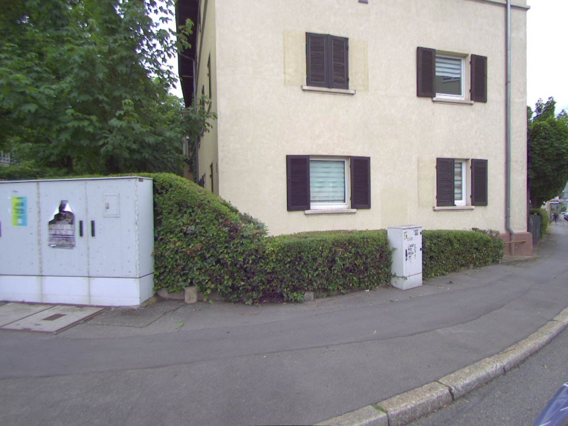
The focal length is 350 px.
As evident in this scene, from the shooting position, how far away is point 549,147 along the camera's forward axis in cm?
1341

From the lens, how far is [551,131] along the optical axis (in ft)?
44.1

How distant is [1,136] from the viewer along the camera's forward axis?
1195 centimetres

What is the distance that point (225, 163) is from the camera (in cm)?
811

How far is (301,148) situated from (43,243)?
18.2 feet

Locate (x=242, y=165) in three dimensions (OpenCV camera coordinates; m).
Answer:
(-0.95, -1.07, 8.23)

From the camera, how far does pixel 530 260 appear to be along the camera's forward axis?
9832 millimetres

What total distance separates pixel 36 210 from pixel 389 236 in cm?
544

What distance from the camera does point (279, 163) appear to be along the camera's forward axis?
844 cm

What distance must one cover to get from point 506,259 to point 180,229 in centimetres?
849

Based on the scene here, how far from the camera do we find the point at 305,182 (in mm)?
8595

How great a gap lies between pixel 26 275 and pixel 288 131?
18.9ft

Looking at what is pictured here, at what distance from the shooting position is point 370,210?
915 centimetres

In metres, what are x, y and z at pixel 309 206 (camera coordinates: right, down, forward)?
(0.62, -0.15, 8.62)

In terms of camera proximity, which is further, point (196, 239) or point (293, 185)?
point (293, 185)

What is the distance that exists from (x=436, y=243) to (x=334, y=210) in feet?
8.77

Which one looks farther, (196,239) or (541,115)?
(541,115)

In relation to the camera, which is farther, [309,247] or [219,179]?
[219,179]

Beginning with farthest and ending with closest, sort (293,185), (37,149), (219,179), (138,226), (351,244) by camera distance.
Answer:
1. (293,185)
2. (219,179)
3. (37,149)
4. (351,244)
5. (138,226)

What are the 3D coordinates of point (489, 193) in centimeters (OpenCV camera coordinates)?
(597, -55, 1009)

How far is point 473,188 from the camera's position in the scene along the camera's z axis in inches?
395

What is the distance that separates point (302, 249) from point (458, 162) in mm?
7311

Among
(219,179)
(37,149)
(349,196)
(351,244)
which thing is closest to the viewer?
(351,244)
